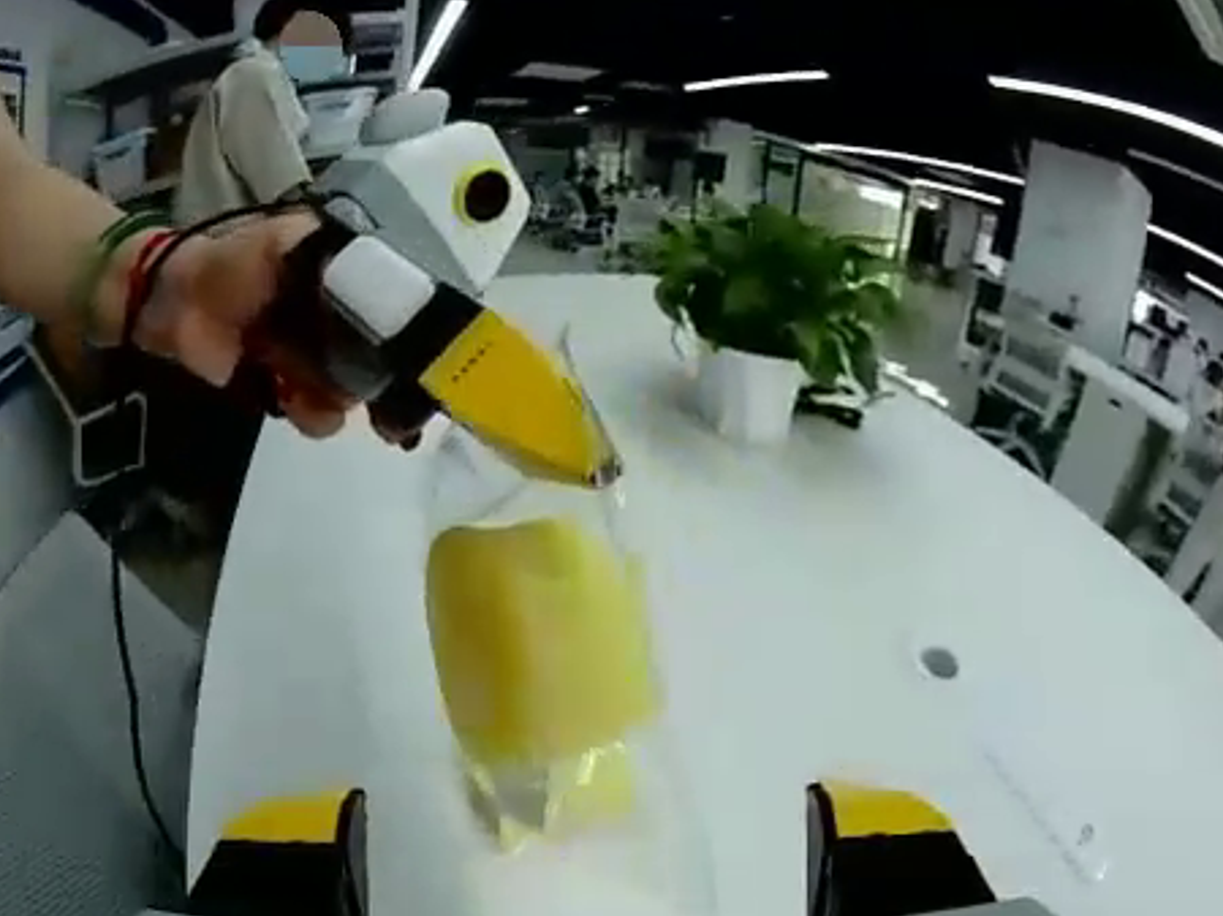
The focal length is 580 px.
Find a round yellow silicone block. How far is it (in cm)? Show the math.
Location: (536, 612)
Opposite edges: (520, 523), (559, 756)
Size in pixels = sqrt((559 - 520)^2 + (756 - 523)^2) = 236 px
True size ≈ 6.2 cm
Depth = focal length * true size / size in pixels = 580 * 6.2 / 236 = 15.2 cm
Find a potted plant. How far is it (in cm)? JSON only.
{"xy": [789, 300], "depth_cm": 61.1}
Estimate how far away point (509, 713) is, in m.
0.145
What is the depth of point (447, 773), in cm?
34.3
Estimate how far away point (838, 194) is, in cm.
455.7
